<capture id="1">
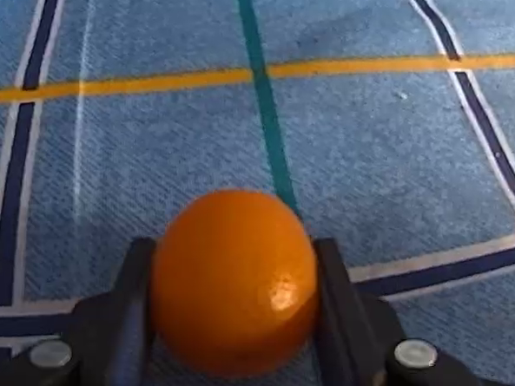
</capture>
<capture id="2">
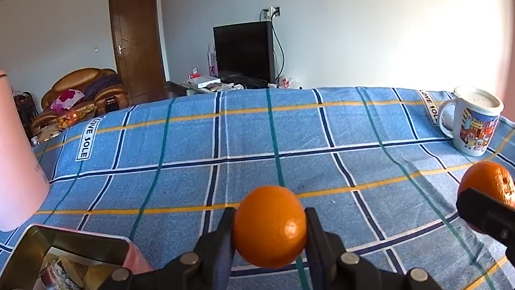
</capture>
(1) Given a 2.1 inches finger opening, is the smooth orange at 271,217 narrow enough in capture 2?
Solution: yes
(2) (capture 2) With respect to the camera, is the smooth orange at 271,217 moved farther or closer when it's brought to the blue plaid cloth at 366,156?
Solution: farther
